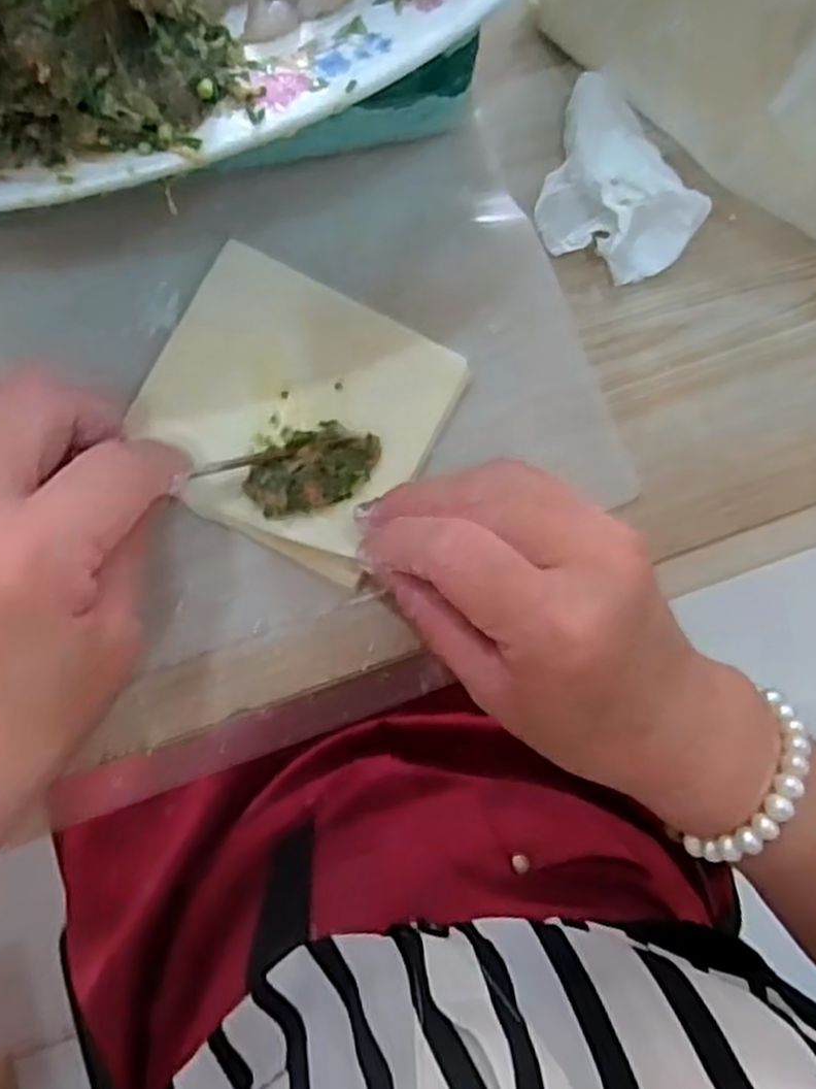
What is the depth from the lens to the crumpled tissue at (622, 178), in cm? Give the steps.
Edge pixels: (575, 82), (698, 230)
True size across the view ~ 7.2 cm
Size in the image = sqrt((698 - 575)**2 + (230 - 82)**2) = 192 px
Focal length ~ 810 px
Depth = focal length * true size / size in the image = 810 * 7.2 / 192 = 30.4 cm
